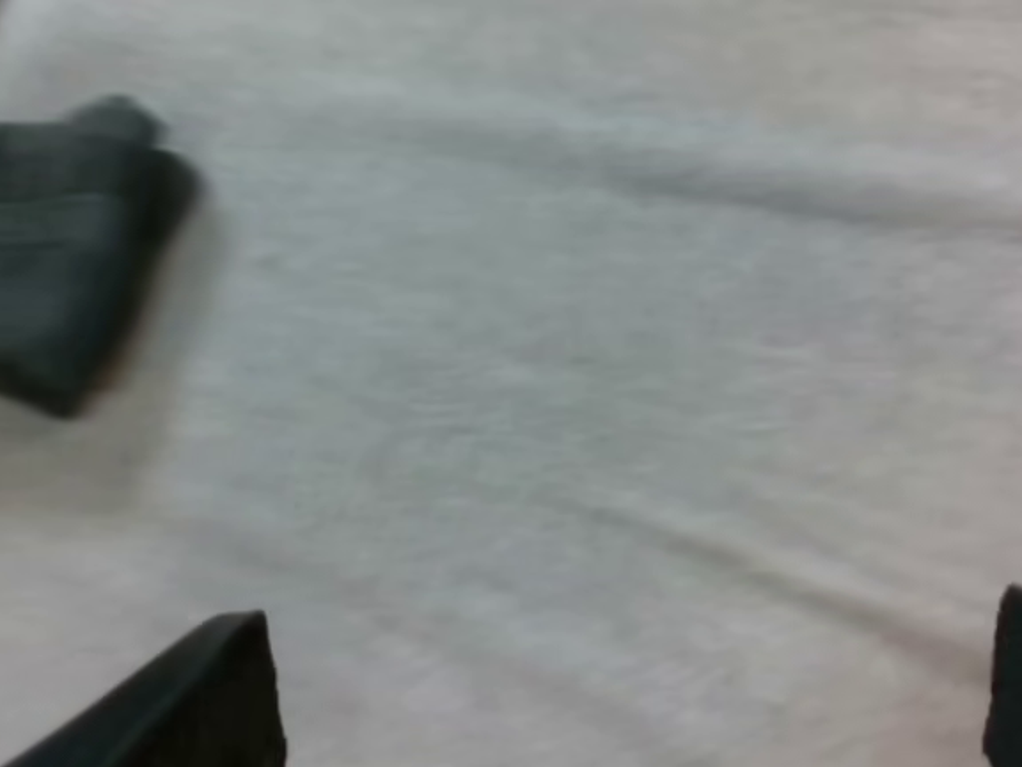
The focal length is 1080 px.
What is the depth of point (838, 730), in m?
0.387
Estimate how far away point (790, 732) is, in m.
0.392
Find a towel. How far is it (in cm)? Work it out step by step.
Position in the image: (70, 249)
Edge pixels: (90, 105), (90, 393)
Size in pixels = 393 - 105 = 288 px
Real size ≈ 14.4 cm
Depth = focal length × real size / size in pixels = 1080 × 14.4 / 288 = 54.0 cm
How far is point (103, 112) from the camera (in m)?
0.540
